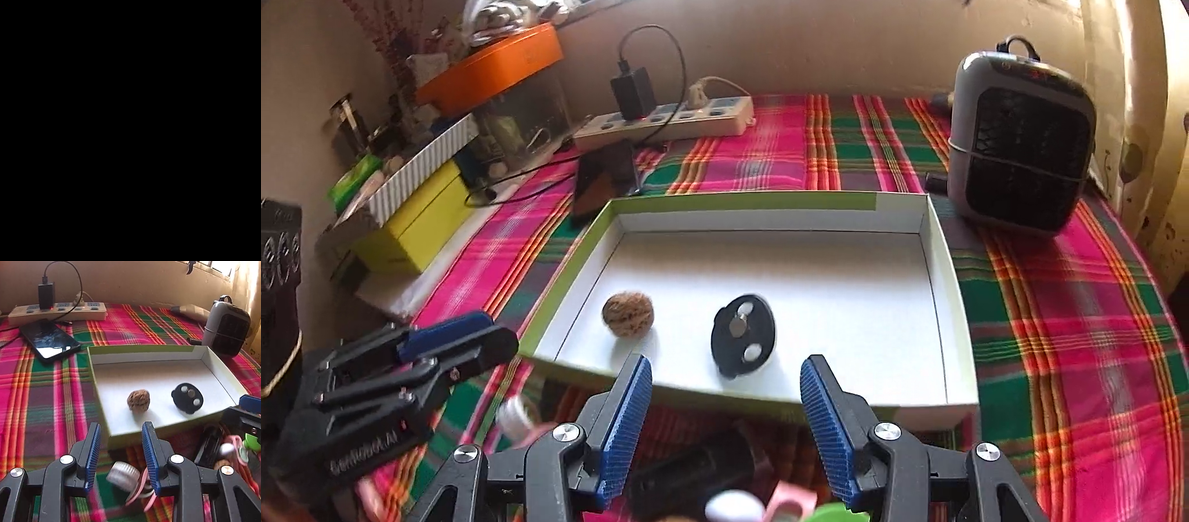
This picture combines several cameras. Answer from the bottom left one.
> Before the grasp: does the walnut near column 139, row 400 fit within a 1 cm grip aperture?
no
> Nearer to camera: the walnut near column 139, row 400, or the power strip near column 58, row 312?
walnut
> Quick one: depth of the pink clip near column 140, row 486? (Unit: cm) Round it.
13
